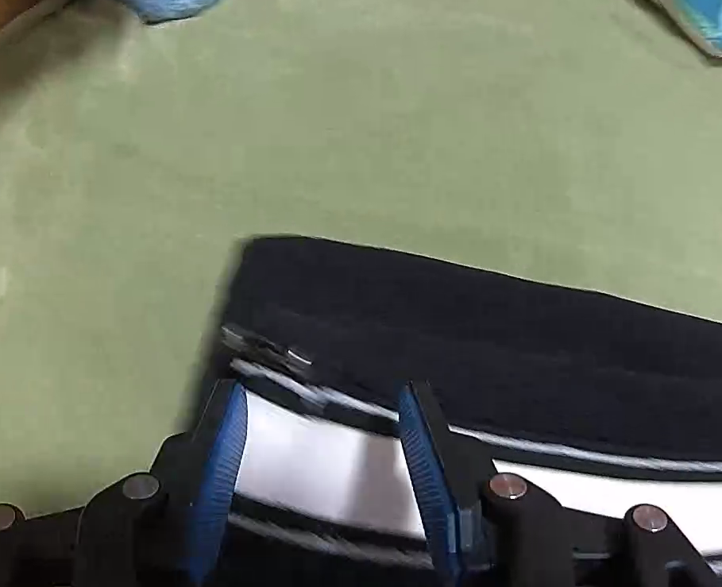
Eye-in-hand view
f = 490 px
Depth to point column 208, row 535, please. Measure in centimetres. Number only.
7.3
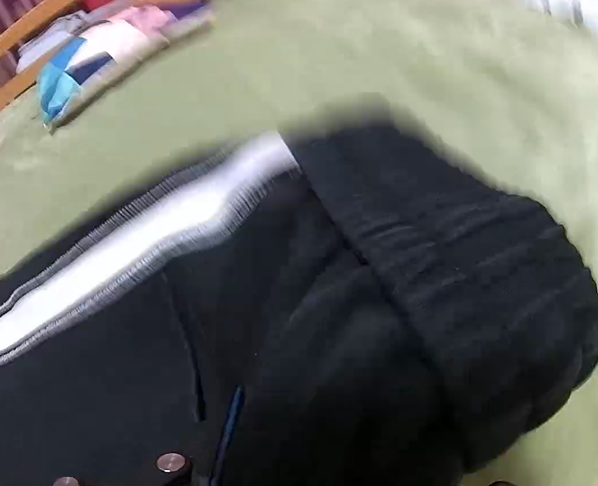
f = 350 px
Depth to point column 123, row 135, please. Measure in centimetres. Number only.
33.8
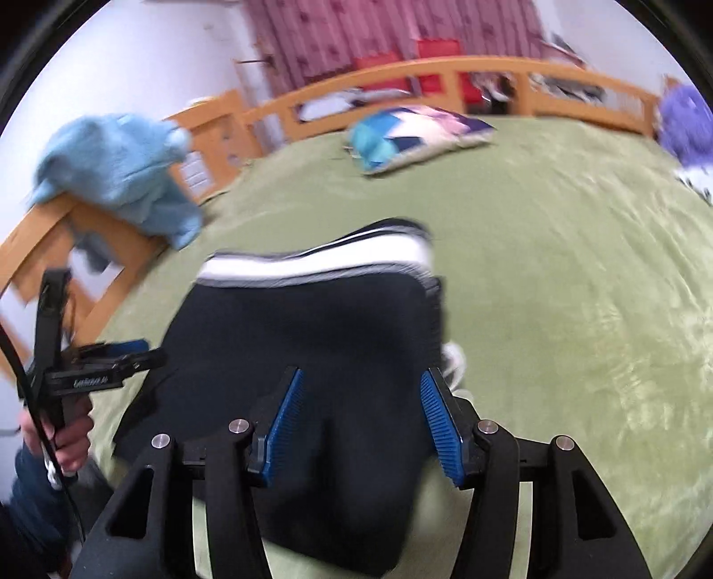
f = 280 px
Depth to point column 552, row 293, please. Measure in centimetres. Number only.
24.3
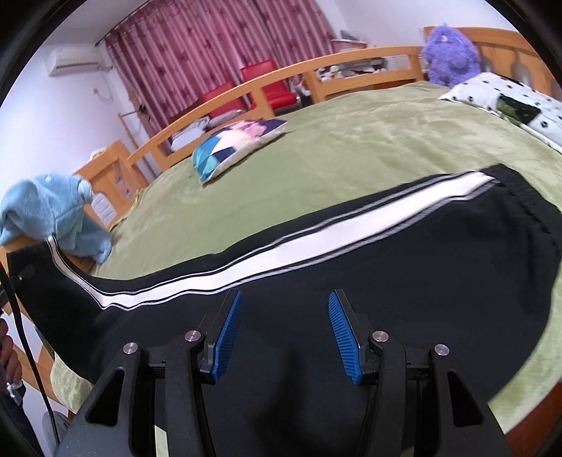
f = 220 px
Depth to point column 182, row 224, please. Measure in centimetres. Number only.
50.4
